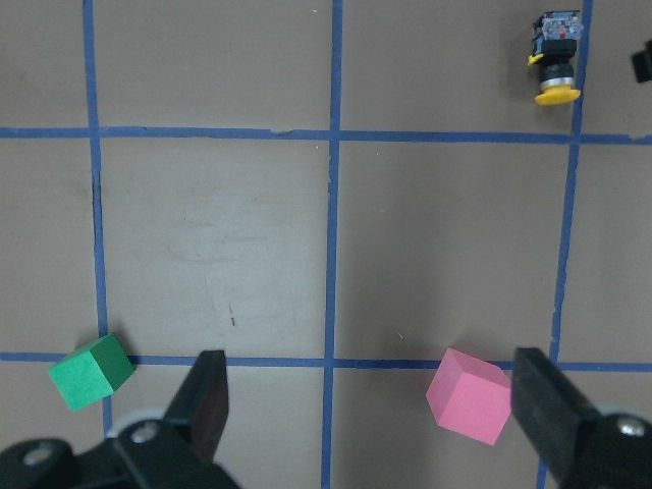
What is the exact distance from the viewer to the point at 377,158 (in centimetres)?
47.3

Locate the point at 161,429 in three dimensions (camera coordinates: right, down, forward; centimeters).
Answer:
(-3.7, 4.0, 10.1)

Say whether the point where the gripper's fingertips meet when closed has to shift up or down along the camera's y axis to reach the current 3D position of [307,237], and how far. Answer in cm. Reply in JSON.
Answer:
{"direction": "up", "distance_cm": 4.4}

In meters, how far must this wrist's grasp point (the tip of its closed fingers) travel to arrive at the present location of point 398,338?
0.352

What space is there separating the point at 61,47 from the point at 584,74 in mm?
506

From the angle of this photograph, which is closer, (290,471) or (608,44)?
(608,44)

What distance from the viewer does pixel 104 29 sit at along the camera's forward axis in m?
0.453

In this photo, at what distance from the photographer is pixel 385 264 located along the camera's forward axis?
489 mm

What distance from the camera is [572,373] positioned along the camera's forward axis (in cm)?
50.7

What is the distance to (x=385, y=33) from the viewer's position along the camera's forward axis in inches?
17.91

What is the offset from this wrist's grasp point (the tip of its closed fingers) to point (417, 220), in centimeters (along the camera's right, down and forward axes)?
(7.2, -6.1, 32.3)

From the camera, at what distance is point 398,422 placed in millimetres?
514

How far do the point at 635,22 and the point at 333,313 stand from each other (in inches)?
16.14

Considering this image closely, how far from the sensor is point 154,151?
471 millimetres

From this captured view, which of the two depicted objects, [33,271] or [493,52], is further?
[33,271]

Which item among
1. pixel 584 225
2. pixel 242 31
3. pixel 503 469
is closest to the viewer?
pixel 242 31

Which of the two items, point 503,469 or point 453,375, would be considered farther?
point 503,469

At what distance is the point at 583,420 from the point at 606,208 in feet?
1.444

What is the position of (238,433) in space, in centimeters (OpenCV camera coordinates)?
(-10.4, 20.7, 51.7)

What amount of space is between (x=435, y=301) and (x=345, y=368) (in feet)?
0.388

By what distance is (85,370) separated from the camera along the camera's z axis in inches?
17.77

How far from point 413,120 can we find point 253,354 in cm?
29.0

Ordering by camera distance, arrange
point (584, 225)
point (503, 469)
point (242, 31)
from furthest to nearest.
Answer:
point (503, 469) > point (584, 225) > point (242, 31)

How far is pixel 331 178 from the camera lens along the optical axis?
0.476 m

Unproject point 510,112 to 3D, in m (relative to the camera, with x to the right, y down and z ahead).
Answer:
(0.173, -0.128, 0.467)

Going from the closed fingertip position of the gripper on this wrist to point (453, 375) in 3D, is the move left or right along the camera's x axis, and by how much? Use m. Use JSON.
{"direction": "right", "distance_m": 0.104}

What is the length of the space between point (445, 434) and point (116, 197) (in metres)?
0.426
